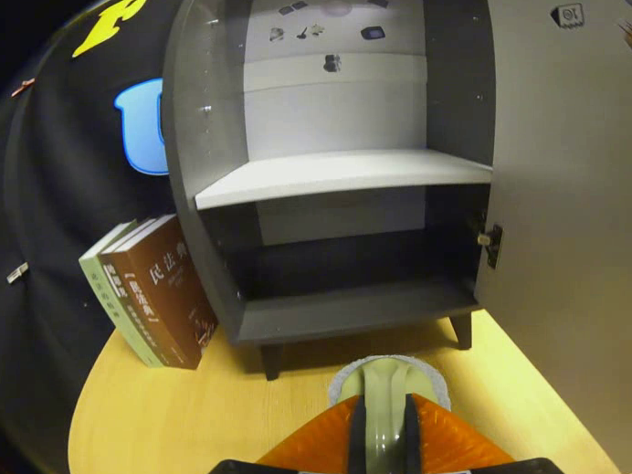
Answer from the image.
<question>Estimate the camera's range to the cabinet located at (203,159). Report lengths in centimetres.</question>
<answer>around 33.3 cm</answer>
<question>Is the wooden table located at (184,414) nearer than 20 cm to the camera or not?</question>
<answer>no</answer>
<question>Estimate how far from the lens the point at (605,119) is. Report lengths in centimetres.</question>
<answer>around 11.6 cm</answer>
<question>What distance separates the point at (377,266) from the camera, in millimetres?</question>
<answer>around 478 mm</answer>
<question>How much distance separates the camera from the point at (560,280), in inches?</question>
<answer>around 7.4 in</answer>
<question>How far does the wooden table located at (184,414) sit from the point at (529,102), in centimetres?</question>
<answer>around 65.3 cm</answer>
